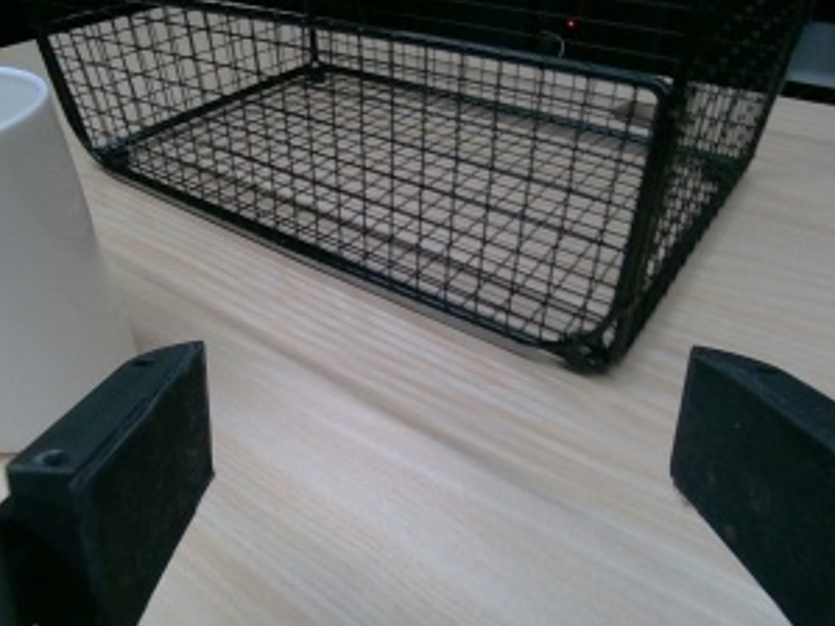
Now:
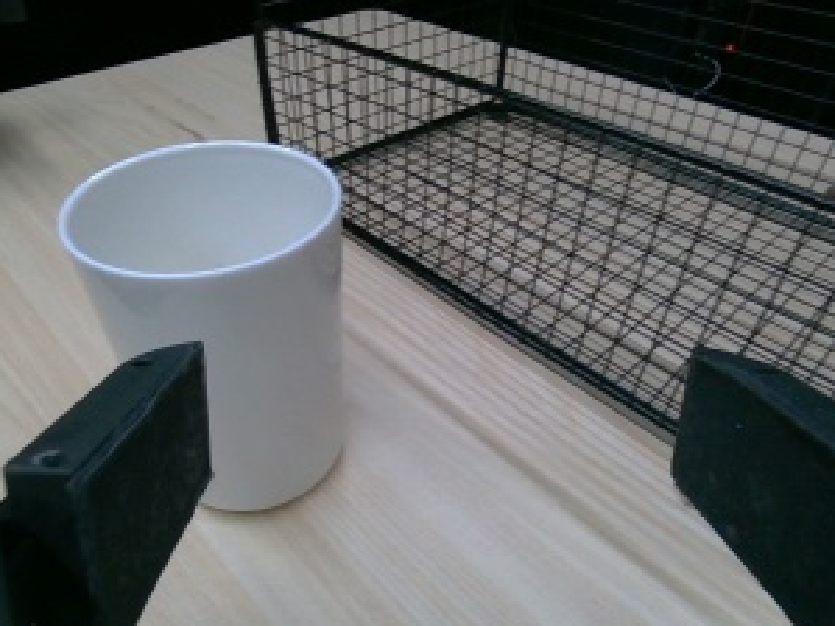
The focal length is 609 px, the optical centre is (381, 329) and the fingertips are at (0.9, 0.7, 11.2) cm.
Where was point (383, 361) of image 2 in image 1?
[187, 300]
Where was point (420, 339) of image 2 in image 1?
[226, 276]
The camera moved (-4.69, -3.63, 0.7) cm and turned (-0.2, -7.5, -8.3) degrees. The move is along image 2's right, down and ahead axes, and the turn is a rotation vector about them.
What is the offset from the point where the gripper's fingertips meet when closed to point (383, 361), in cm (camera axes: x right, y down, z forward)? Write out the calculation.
In image 1: (187, 300)
Lens distortion: small
Without the rotation = (187, 300) rotated by (0.2, 7.5, 8.3) degrees = (278, 278)
Shift in x = 278 − 383 = -105 px
Pixels from centre = 278 − 381 = -103 px
Depth = (focal length × move right − pixels from centre × move ahead) ÷ shift = (609 × (-4.69) − (-103) × 0.7) ÷ (-105) = (-2856.21 − (-72.1)) ÷ (-105) = -2784.11 ÷ (-105) = 26.5 cm
Right of the camera = (x − centre x) × depth ÷ focal length = (383 − 381) × 26.5 ÷ 609 = 0.1 cm
Down from the camera = (y − centre y) × depth ÷ focal length = (361 − 329) × 26.5 ÷ 609 = 1.4 cm
From the fingertips = (right, down, depth) − fingertips = (0.1, 1.4, 26.5) − (0.9, 0.7, 11.2) = (-0.8, 0.7, 15.3) cm
Would the fingertips close on that exact spot? no
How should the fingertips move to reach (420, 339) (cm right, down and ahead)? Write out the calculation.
In image 1: (226, 276)
Lens distortion: small
Without the rotation = (226, 276) rotated by (0.2, 7.5, 8.3) degrees = (317, 259)
Shift in x = 317 − 420 = -103 px
Pixels from centre = 317 − 381 = -64 px
Depth = (focal length × move right − pixels from centre × move ahead) ÷ shift = (609 × (-4.69) − (-64) × 0.7) ÷ (-103) = (-2856.21 − (-44.8)) ÷ (-103) = -2811.41 ÷ (-103) = 27.3 cm
Right of the camera = (x − centre x) × depth ÷ focal length = (420 − 381) × 27.3 ÷ 609 = 1.7 cm
Down from the camera = (y − centre y) × depth ÷ focal length = (339 − 329) × 27.3 ÷ 609 = 0.4 cm
From the fingertips = (right, down, depth) − fingertips = (1.7, 0.4, 27.3) − (0.9, 0.7, 11.2) = (0.8, -0.3, 16.1) cm
Would the fingertips close on that exact spot? no
